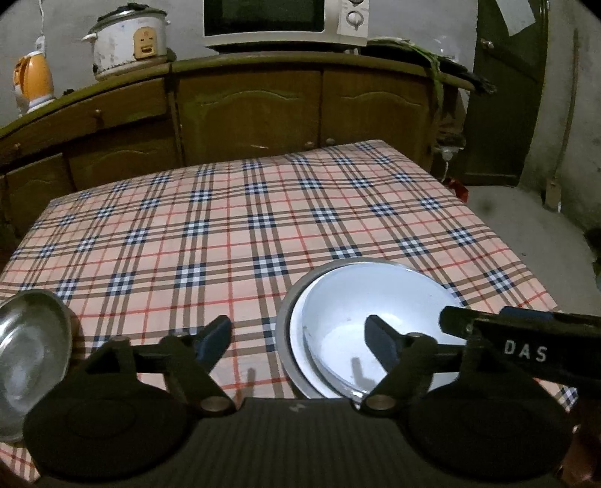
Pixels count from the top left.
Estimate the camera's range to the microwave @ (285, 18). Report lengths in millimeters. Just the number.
551

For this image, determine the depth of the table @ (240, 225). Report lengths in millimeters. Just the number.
410

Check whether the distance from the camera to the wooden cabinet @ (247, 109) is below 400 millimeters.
no

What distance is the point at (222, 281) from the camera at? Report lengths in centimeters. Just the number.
32.1

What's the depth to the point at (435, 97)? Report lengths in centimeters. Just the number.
65.1

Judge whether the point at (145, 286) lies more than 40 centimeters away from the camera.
no

